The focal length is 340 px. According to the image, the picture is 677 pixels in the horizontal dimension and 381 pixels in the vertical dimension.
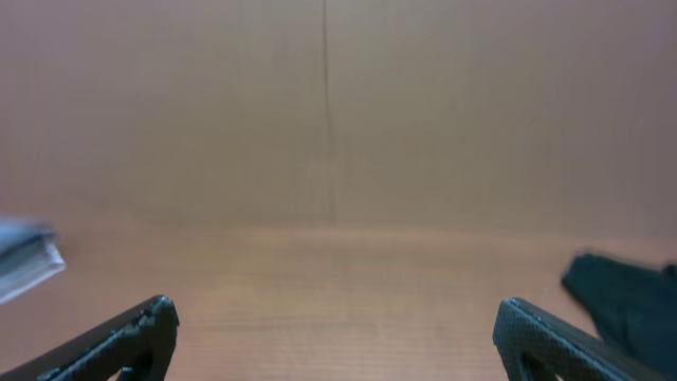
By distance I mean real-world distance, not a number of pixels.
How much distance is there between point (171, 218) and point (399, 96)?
52.8cm

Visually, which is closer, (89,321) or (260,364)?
(260,364)

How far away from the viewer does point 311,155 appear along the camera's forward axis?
0.63m

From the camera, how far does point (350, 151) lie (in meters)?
0.61

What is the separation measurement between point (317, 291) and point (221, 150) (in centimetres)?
33.0

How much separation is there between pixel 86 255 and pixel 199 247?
0.20m

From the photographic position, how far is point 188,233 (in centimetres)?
68.3

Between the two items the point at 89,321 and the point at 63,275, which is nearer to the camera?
the point at 89,321

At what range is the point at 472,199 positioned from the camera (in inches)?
24.26

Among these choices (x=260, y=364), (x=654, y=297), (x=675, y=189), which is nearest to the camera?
(x=260, y=364)

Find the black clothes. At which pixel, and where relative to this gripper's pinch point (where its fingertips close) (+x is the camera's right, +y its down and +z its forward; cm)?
(624, 296), offset (37.1, 10.3, 34.0)

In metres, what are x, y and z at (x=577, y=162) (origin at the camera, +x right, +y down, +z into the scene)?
(0.402, -0.044, 0.566)

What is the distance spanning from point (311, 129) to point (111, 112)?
15.39 inches

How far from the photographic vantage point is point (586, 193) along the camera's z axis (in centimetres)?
58.2

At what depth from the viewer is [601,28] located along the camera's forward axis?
0.49 metres

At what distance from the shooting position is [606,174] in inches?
22.27

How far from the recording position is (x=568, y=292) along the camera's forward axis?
0.46 metres

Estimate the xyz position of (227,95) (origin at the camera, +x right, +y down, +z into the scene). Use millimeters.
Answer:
(-190, -166, 607)
